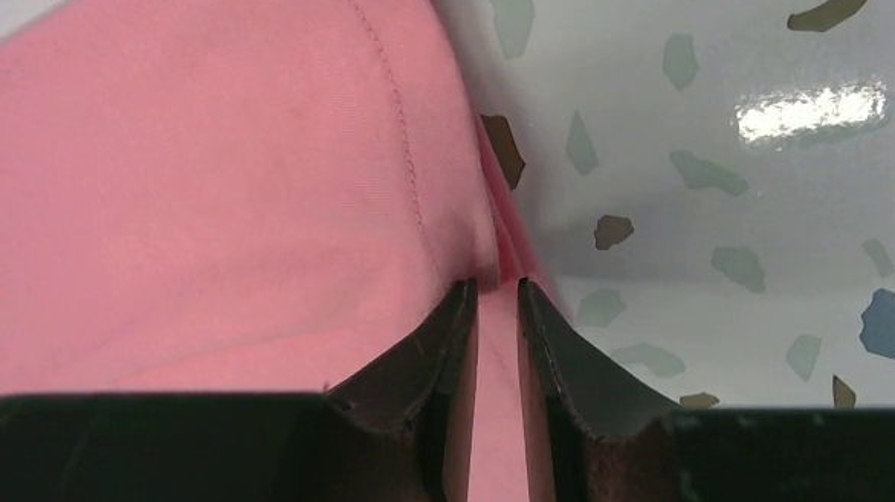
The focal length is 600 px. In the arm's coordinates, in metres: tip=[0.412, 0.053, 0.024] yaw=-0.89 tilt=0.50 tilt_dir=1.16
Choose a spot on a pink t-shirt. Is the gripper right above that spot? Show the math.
Pink t-shirt: pixel (200, 153)
Where the gripper would land: (501, 282)
Offset right in the image ~ -0.086 m
Offset up in the image ~ 0.027 m
Image right, in the arm's axes = (cos(yaw), sin(yaw)) = (cos(-0.89), sin(-0.89)) = (0.629, -0.777)
Image up, in the arm's axes = (-sin(yaw), cos(yaw)) = (0.777, 0.629)
Move = offset right * image right + offset up * image up = -0.086 * (0.629, -0.777) + 0.027 * (0.777, 0.629) = (-0.033, 0.084) m
New position = tip + move = (0.412, 0.053) + (-0.033, 0.084) = (0.379, 0.137) m
Distance to move = sqrt((-0.033)**2 + 0.084**2) = 0.090 m
Lined up (within 0.02 m)? 0.090 >= 0.02, so no
